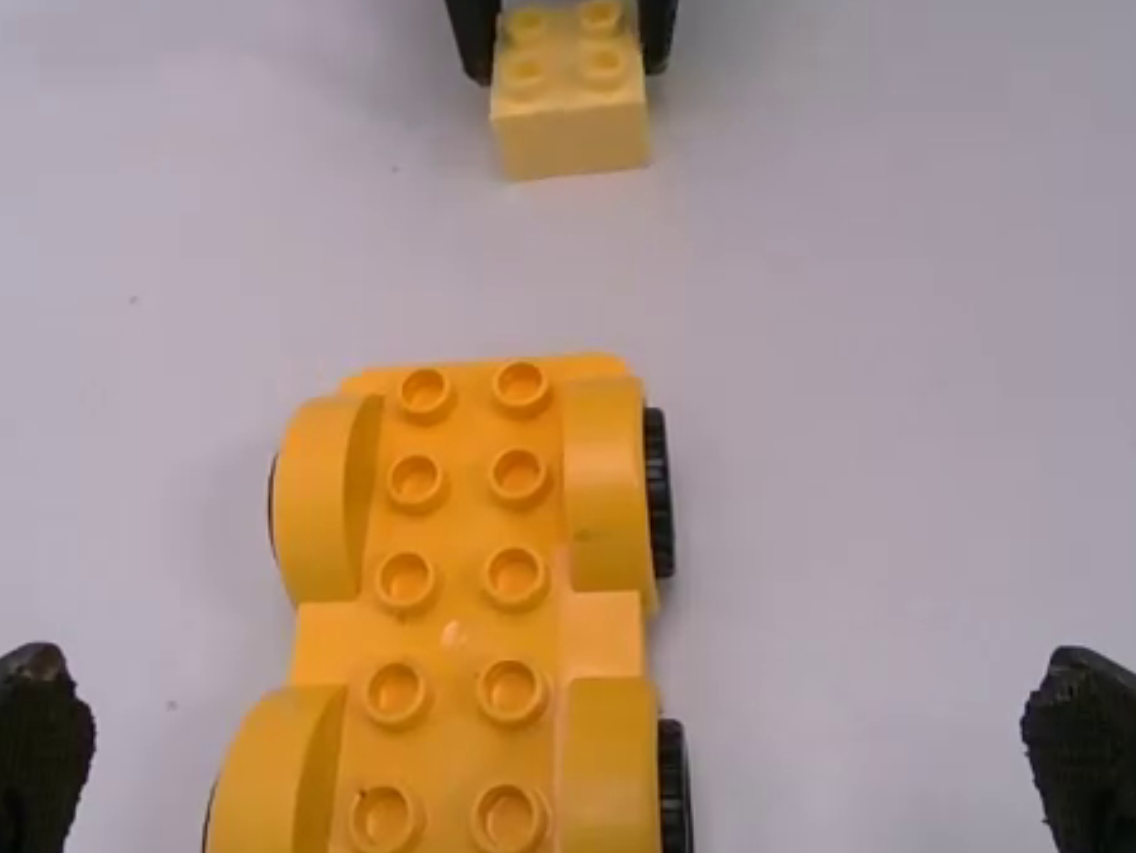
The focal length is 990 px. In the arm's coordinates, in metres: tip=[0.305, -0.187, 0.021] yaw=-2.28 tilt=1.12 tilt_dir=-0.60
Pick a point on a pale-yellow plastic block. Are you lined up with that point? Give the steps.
Pale-yellow plastic block: at (565, 84)
Going straight down, the gripper lands at: (598, 774)
Offset right in the picture ≈ -0.004 m
Offset up in the picture ≈ 0.136 m
Picture right, in the arm's axes = (cos(yaw), sin(yaw)) = (cos(-2.28), sin(-2.28)) = (-0.651, -0.759)
Picture up, in the arm's axes = (-sin(yaw), cos(yaw)) = (0.759, -0.651)
Move = offset right * picture right + offset up * picture up = -0.004 * (-0.651, -0.759) + 0.136 * (0.759, -0.651) = (0.106, -0.086) m
New position = tip + move = (0.305, -0.187) + (0.106, -0.086) = (0.411, -0.273) m
Distance to move = sqrt(0.106^2 + (-0.086)^2) = 0.136 m
Lined up (within 0.02 m)? 0.136 >= 0.02, so no
